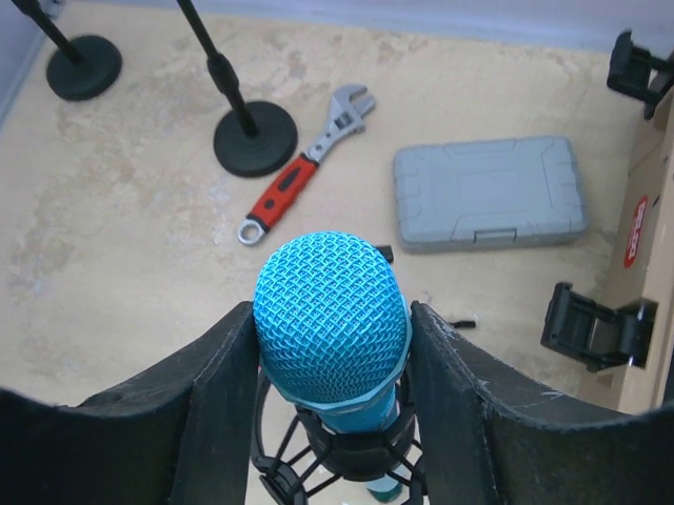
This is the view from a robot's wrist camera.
Question: Tell me the distance from the viewpoint to the spot at <503, 321>. In centimetres, please. A rough figure will do.
Answer: roughly 49 centimetres

Question: How much further from the lens than the spot at <645, 61> is the spot at <550, 98>, in centimetres? A rough figure will do.
Answer: roughly 16 centimetres

Question: Check which of the spot at <153, 104> and the spot at <557, 337> is farther from the camera.
Answer: the spot at <153, 104>

Question: I'm checking: the spot at <395, 112> further than 100 centimetres from the camera? Yes or no?
Answer: no

Question: What's the distance from my viewpoint to the spot at <461, 377>, in centimetres? A rough figure will do.
Answer: roughly 9 centimetres

